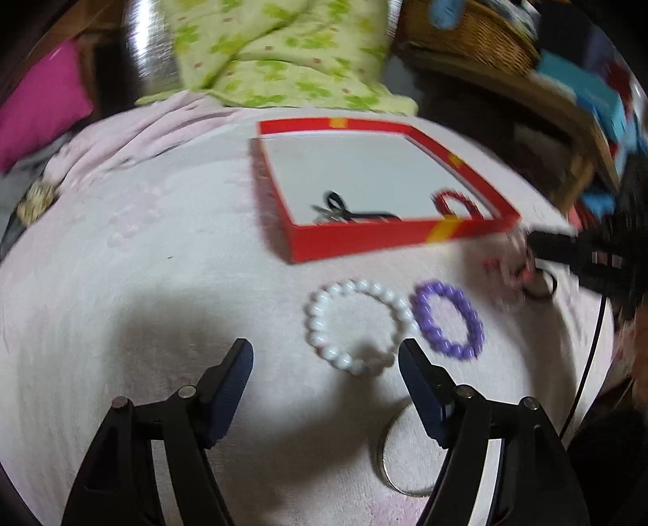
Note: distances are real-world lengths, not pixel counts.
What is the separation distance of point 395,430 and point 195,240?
0.652 feet

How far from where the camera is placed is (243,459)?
96 mm

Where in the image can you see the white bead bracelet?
[357, 324]

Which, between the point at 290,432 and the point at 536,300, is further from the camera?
the point at 536,300

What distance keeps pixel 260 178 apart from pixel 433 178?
21.3 centimetres

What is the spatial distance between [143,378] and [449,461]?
0.508ft

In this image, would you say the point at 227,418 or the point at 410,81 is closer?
the point at 227,418

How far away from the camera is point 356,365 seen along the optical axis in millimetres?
133

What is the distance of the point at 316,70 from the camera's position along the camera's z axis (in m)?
0.565

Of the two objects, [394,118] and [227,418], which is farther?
[394,118]

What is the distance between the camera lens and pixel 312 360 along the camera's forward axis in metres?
0.134

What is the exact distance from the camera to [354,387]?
0.125 meters

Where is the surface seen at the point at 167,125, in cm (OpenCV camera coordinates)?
(-29.5, -28.8, 33.5)

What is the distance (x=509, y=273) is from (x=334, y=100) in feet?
1.997

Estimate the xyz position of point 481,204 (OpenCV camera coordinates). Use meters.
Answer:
(0.202, -0.094, 0.261)

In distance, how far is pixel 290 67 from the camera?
54.8 cm

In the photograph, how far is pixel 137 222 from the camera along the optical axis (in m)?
0.193

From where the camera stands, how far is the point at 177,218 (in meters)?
0.202
